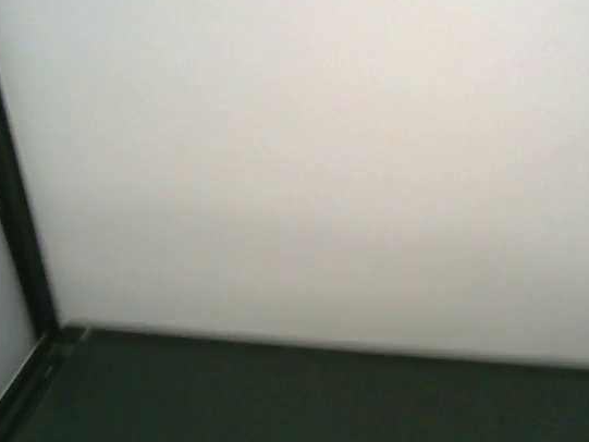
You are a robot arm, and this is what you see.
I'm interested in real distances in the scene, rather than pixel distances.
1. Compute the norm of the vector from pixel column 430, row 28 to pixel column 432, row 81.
About 5.4 cm apart.
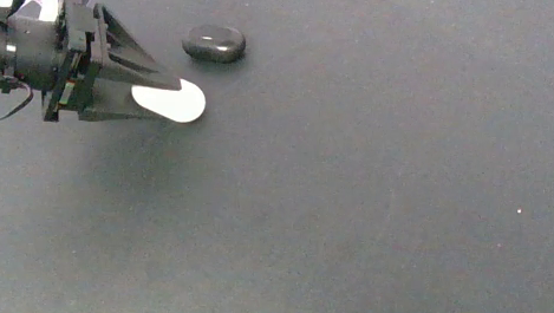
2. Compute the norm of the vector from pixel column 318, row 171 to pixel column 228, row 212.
About 7.7 cm apart.
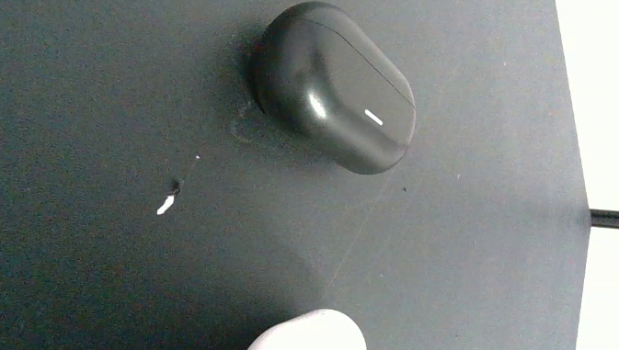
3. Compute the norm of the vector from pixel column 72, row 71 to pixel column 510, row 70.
About 30.5 cm apart.
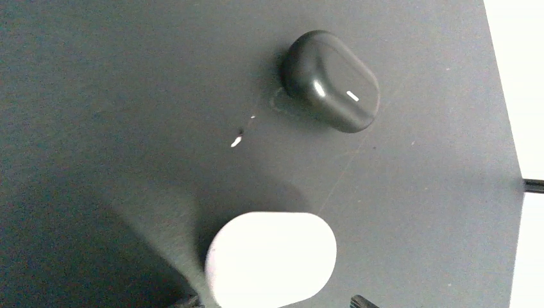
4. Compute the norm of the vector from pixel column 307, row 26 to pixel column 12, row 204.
About 13.9 cm apart.
